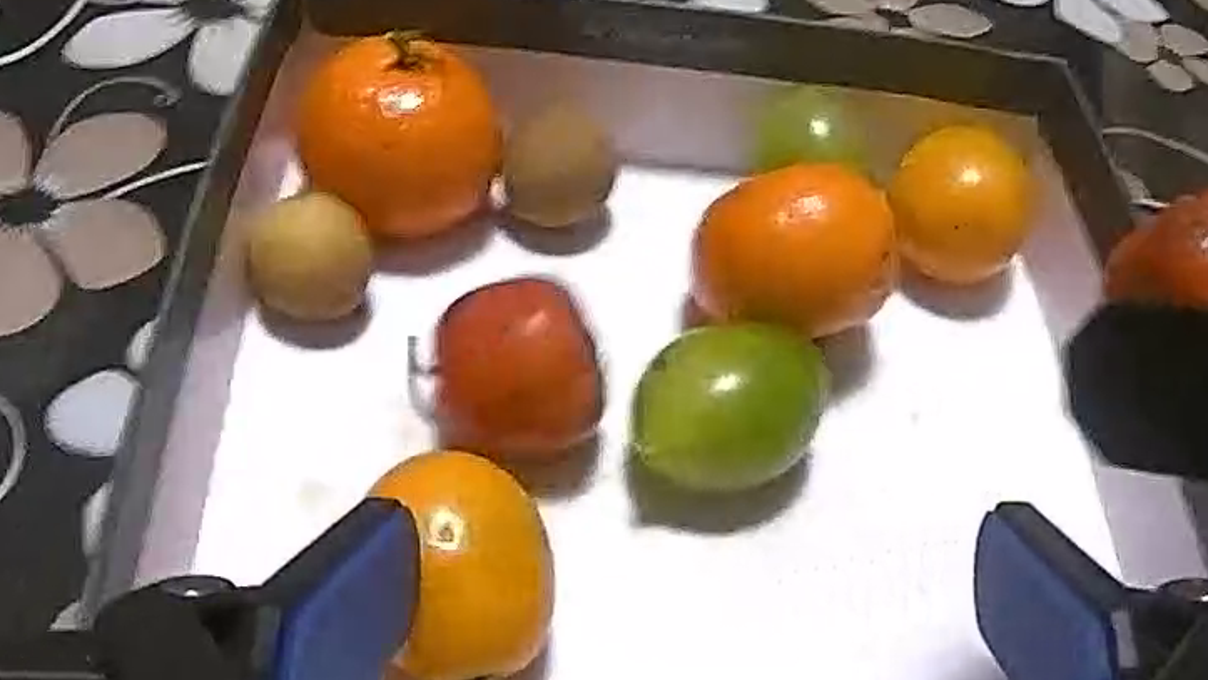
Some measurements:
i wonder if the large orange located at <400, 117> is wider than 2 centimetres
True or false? True.
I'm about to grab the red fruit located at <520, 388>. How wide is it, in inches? I'd put it at 1.1 inches.
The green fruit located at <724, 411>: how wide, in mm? Somewhere near 33 millimetres.
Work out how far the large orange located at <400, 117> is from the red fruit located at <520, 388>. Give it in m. Estimated: 0.066 metres.
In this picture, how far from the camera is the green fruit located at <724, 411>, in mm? The green fruit located at <724, 411> sits about 207 millimetres away.
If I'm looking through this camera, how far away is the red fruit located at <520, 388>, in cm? Maybe 19.8 centimetres.
